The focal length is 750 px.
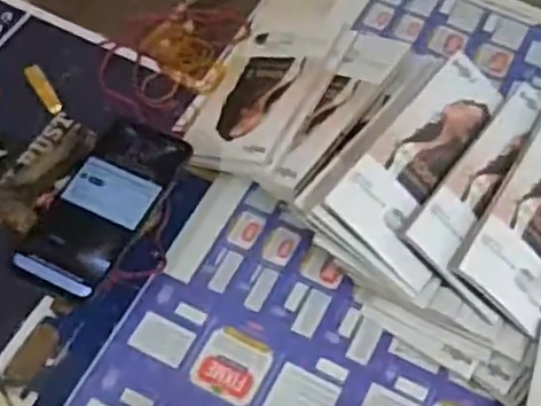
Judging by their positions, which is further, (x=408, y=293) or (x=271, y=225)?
(x=271, y=225)

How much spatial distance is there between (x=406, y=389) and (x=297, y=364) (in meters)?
0.09

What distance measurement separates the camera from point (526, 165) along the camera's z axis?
0.57 meters

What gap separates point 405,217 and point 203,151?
0.20 meters

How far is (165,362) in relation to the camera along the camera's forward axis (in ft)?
1.95

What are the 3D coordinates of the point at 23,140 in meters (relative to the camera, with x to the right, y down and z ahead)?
(-0.227, -0.058, 0.709)

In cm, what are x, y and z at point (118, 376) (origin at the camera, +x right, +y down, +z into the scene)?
(-11.6, 13.4, 58.8)

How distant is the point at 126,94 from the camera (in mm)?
718

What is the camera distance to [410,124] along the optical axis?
1.891 feet

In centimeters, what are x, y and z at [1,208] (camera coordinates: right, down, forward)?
(-21.7, 0.4, 62.5)

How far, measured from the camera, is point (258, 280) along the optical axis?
2.050 ft

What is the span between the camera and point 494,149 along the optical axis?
1.913 feet

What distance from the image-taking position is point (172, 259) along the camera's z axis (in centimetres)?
63.3

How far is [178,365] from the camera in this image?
23.31 inches

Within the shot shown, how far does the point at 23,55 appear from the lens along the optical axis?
74.8cm

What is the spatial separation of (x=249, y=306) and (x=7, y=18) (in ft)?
1.31

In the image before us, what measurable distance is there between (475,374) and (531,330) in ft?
0.18

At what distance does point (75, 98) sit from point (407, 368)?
398 millimetres

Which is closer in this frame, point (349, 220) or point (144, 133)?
point (349, 220)

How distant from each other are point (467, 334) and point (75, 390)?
0.996 feet
